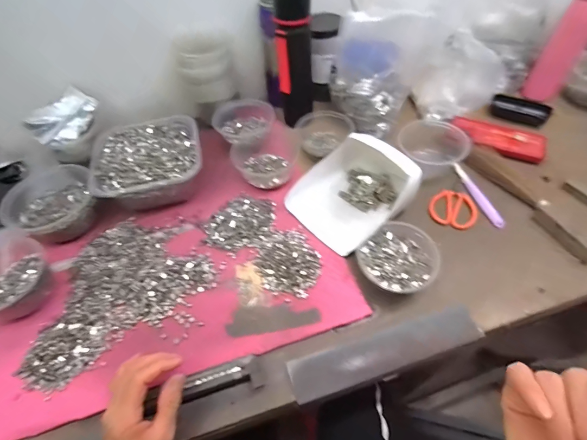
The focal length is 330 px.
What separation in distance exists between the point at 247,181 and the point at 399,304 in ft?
1.027

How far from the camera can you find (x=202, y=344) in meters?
0.418

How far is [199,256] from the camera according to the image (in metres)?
0.492

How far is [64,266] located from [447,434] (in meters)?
0.748

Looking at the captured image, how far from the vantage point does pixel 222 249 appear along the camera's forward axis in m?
0.499

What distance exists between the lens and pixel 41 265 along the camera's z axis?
0.443 m

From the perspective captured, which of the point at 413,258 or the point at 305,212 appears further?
the point at 305,212

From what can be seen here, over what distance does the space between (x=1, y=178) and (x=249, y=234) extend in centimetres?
49.2

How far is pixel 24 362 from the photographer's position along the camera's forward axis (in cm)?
40.7

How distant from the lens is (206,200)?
0.565 metres

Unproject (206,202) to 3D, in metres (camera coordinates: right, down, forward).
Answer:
(-0.150, -0.030, 0.564)

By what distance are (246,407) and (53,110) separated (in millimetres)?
610

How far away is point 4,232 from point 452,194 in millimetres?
749

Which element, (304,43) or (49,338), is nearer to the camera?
(49,338)

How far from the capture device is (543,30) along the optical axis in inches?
25.65

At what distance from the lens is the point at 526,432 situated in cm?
23.5

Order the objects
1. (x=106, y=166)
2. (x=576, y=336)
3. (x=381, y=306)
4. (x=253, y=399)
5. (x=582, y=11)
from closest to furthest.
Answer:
(x=253, y=399) → (x=381, y=306) → (x=106, y=166) → (x=582, y=11) → (x=576, y=336)

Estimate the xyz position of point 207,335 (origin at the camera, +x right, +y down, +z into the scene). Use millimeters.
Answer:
(-112, 151, 425)

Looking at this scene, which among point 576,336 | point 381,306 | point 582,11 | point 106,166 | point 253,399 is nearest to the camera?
point 253,399

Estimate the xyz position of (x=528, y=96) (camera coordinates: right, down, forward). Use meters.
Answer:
(0.506, -0.266, 0.701)

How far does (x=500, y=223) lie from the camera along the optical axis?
51.1cm

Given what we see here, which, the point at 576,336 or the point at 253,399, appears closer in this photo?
the point at 253,399

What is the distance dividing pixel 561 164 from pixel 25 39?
3.103 feet
